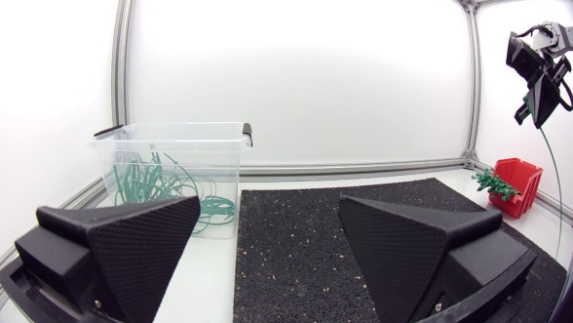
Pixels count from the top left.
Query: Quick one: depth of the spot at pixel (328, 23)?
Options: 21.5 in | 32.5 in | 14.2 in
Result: 21.5 in
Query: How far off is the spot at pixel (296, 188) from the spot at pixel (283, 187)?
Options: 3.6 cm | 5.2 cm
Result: 3.6 cm
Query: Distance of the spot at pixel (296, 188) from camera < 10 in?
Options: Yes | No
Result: No
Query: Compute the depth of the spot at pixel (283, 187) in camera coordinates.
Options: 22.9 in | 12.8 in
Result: 22.9 in
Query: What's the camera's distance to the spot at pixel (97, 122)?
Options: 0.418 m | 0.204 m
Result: 0.418 m
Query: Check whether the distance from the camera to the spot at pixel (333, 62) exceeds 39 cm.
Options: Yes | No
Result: Yes
